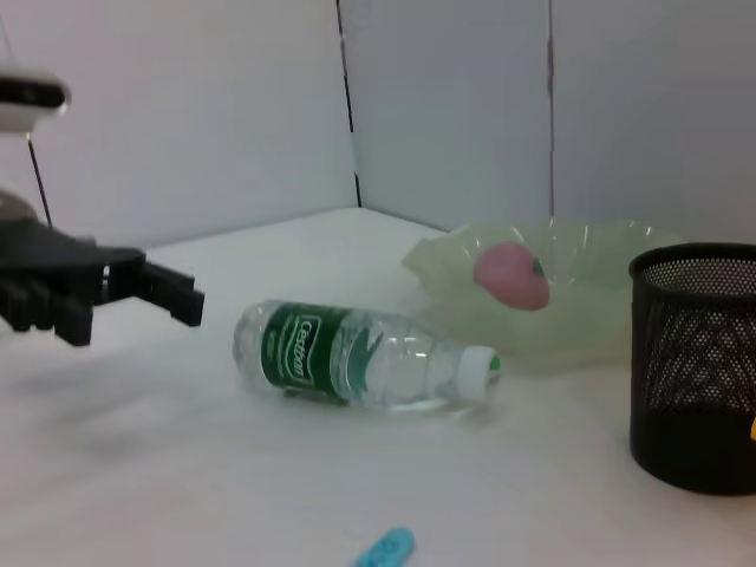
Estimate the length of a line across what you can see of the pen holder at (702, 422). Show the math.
Actual size ≈ 12.9 cm
Endpoints: (692, 245), (692, 490)
Size in the image = 490 − 245 = 245 px
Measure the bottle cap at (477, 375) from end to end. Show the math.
Actual size ≈ 3.3 cm
Endpoints: (471, 401), (484, 347)
Size in the image = √((484 − 471)² + (401 − 347)²) = 56 px
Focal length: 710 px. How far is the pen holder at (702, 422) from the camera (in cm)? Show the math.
Depth = focal length × actual size / size in the image = 710 × 12.9 / 245 = 37.4 cm
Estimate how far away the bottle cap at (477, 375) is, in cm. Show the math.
Depth = focal length × actual size / size in the image = 710 × 3.3 / 56 = 41.8 cm
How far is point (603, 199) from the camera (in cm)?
63.3
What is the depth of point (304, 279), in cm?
73.3
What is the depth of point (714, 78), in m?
0.514
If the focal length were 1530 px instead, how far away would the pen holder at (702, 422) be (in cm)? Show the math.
Depth = focal length × actual size / size in the image = 1530 × 12.9 / 245 = 80.6 cm
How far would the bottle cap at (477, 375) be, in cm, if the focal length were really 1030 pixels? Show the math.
Depth = focal length × actual size / size in the image = 1030 × 3.3 / 56 = 60.7 cm
